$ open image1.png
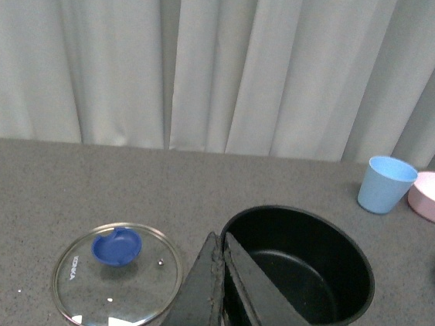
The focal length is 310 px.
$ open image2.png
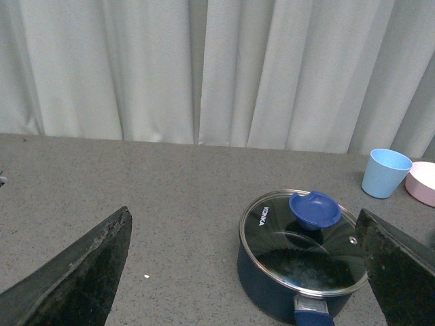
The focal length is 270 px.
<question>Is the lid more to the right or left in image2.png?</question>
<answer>right</answer>
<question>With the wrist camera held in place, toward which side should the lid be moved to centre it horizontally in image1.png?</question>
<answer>right</answer>
